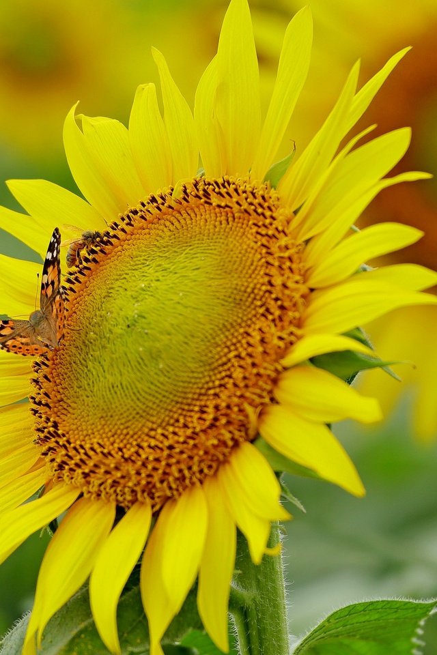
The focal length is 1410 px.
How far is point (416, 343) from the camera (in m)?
0.557
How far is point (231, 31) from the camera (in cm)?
47.7
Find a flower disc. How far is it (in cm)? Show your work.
Location: (169, 342)
Opposite edges: (87, 492), (262, 186)
Apparent size = √((262 - 87)² + (492 - 186)²) = 353 px
Actual size ≈ 11.3 cm
Depth = focal length × actual size / apparent size = 1410 × 11.3 / 353 = 45.1 cm
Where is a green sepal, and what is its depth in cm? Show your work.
Location: (351, 364)
Opposite edges: (311, 361), (406, 362)
Apparent size = √((406 - 311)² + (362 - 361)²) = 95 px
Actual size ≈ 2.8 cm
Depth = focal length × actual size / apparent size = 1410 × 2.8 / 95 = 41.6 cm
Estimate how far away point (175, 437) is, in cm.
44.0
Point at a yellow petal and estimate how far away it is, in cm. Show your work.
Location: (285, 90)
Opposite edges: (259, 179), (308, 8)
Apparent size = √((308 - 259)² + (179 - 8)²) = 178 px
Actual size ≈ 5.9 cm
Depth = focal length × actual size / apparent size = 1410 × 5.9 / 178 = 46.7 cm
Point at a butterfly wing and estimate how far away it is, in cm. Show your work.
Location: (50, 273)
Opposite edges: (45, 314), (57, 227)
Apparent size = √((57 - 45)² + (314 - 227)²) = 88 px
Actual size ≈ 2.9 cm
Depth = focal length × actual size / apparent size = 1410 × 2.9 / 88 = 46.5 cm
